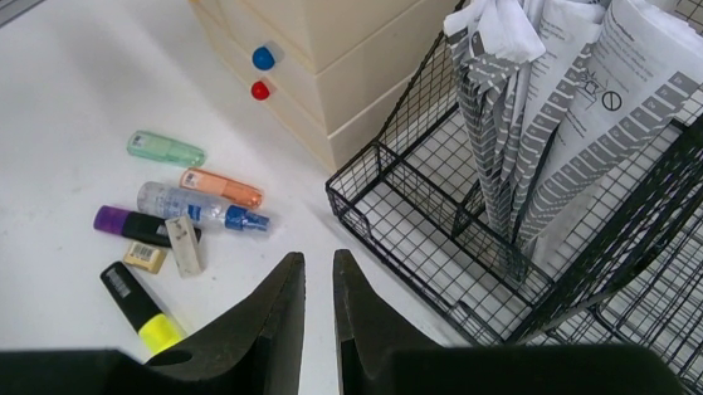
Where is the blue cap at pixel (x=240, y=219) vertically in the frame compared to the yellow cap at pixel (x=160, y=332), up or down?
=> Up
Seen in this image, does the pale green bottle lie right or left of the gripper?
=> Left
Hey, the gripper's getting a bit close to the yellow cap at pixel (x=160, y=332) — which way should it scoot sideways to line up?
=> Left
To line up with the blue cap at pixel (x=240, y=219), should the gripper sidestep left or right?
=> Left
